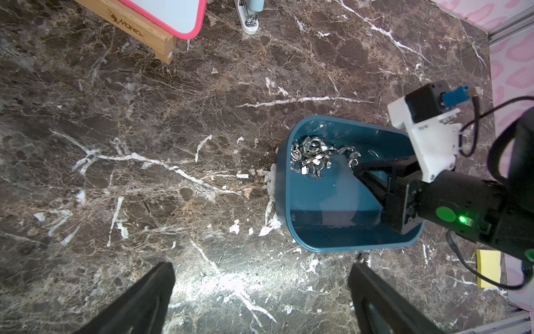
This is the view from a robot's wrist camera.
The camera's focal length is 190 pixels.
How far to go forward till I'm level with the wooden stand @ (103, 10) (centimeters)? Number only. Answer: 17.8
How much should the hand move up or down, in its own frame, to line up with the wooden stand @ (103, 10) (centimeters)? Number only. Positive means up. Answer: 13.6
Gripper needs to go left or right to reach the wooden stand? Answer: left
